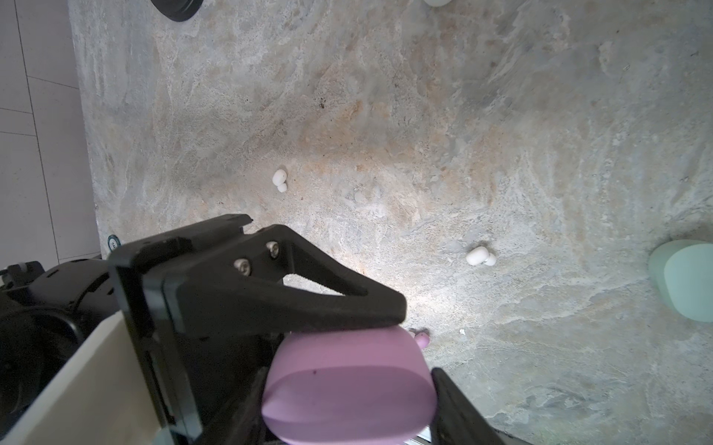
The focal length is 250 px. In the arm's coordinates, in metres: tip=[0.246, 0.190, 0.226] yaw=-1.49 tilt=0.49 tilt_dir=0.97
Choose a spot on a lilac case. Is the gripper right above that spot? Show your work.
Lilac case: at (349, 380)
Where the gripper would land: (346, 378)
Offset right in the image ≈ 0.006 m
Offset up in the image ≈ 0.012 m
Image right, in the arm's axes = (cos(yaw), sin(yaw)) = (cos(-1.49), sin(-1.49)) = (0.081, -0.997)
Image up, in the arm's axes = (-sin(yaw), cos(yaw)) = (0.997, 0.081)
Move = offset right × image right + offset up × image up = 0.006 × (0.081, -0.997) + 0.012 × (0.997, 0.081) = (0.012, -0.005) m
New position = tip + move = (0.246, 0.190) + (0.012, -0.005) = (0.258, 0.185) m
Distance to move = √(0.012² + (-0.005)²) = 0.013 m
Lined up (within 0.02 m)? 0.013 < 0.02, so yes
